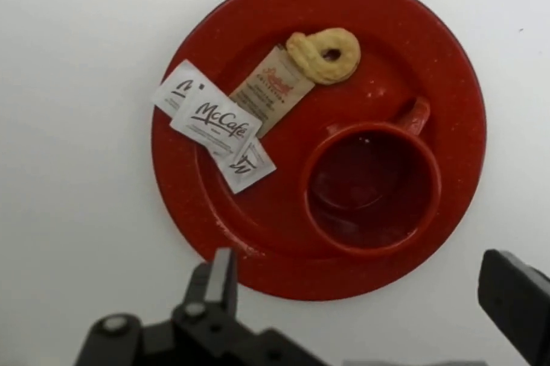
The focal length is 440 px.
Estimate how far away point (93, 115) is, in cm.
37.2
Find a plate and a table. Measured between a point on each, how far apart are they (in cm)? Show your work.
Plate: at (176, 198), depth ≈ 37.8 cm
Table: at (37, 180), depth ≈ 39.2 cm
Offset across the image ≈ 12.8 cm
Depth offset = 39.2 − 37.8 = 1.4 cm
Total distance = √(offset across the image² + depth offset²) = √(12.8² + 1.4²) = 12.9 cm
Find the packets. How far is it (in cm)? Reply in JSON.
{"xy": [217, 120], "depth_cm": 35.7}
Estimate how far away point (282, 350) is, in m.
0.092
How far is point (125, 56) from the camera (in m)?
0.356
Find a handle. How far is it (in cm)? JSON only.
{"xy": [416, 114], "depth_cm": 29.8}
